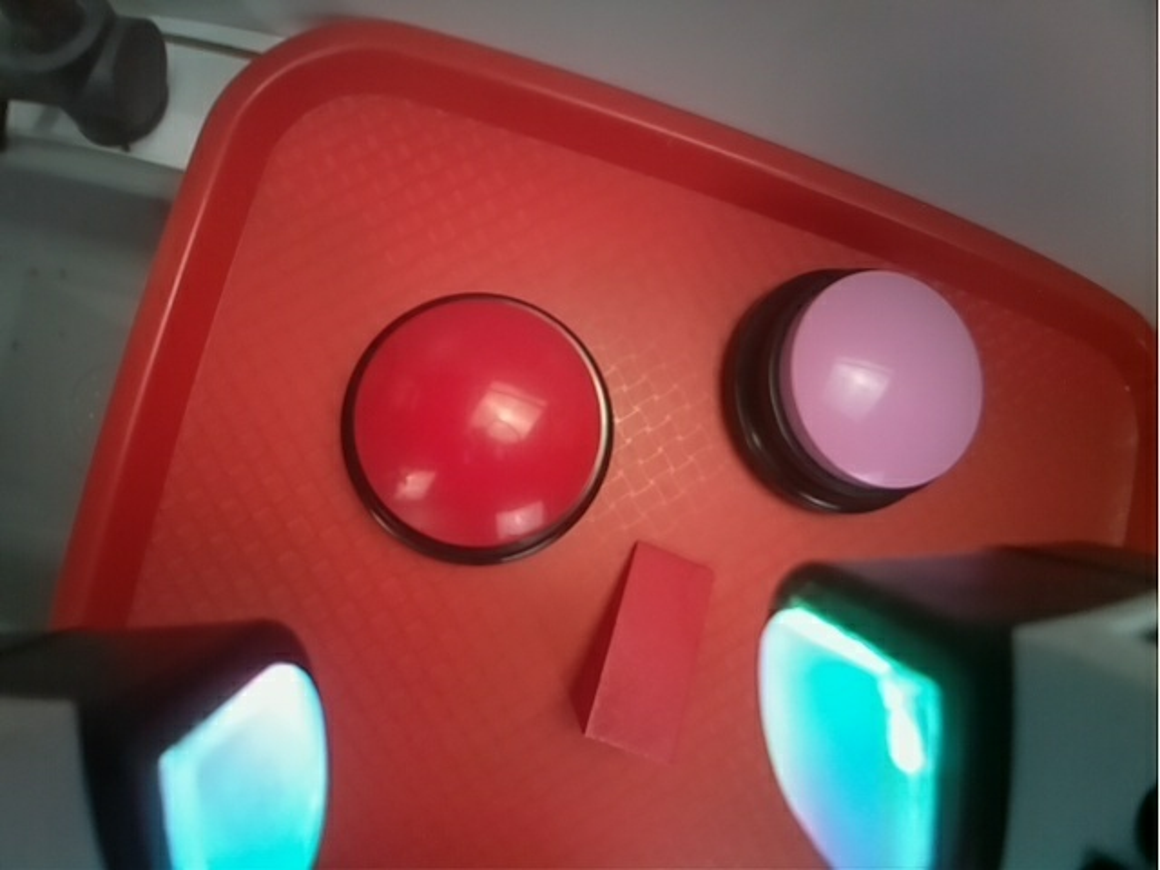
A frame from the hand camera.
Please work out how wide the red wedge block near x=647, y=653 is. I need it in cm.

3.3 centimetres

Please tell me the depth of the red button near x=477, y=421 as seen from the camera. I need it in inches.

6.5 inches

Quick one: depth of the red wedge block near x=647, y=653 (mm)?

188 millimetres

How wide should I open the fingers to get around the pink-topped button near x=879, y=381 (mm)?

82 millimetres

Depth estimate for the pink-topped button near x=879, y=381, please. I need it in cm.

18.5 centimetres

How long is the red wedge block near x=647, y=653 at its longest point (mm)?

62 millimetres

